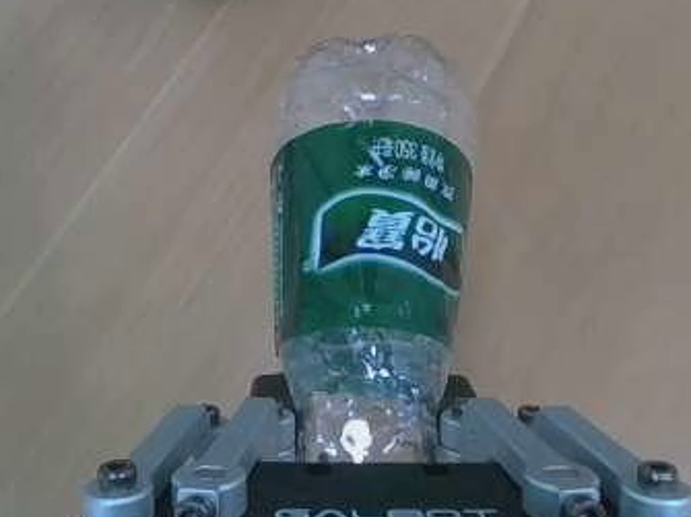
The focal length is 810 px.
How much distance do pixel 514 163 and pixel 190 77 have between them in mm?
164

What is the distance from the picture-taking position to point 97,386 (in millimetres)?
329

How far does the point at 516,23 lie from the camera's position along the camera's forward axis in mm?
377

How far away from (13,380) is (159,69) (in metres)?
0.166

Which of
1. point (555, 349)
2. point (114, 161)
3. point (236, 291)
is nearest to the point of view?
point (555, 349)

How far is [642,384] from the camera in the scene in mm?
300

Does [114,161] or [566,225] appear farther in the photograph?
[114,161]

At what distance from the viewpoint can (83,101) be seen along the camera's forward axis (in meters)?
0.395

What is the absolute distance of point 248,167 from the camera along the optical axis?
366mm

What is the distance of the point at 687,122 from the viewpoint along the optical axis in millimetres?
343

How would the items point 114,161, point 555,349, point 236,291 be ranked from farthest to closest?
point 114,161 > point 236,291 > point 555,349

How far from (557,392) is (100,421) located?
0.581 ft

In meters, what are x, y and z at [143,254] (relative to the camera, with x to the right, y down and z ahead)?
(-0.089, -0.002, 0.354)

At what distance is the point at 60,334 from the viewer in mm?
342

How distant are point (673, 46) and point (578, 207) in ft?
0.310

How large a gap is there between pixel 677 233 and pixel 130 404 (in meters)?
0.228

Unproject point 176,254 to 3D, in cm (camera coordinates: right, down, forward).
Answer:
(-7.4, -0.2, 35.2)

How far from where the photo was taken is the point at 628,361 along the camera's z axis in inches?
11.98

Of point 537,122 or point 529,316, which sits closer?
point 529,316

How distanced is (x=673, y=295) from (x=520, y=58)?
128mm

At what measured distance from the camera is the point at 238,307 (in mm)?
337

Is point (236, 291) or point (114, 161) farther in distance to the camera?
point (114, 161)

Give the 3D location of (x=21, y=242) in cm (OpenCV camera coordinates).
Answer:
(-14.8, -0.8, 36.3)
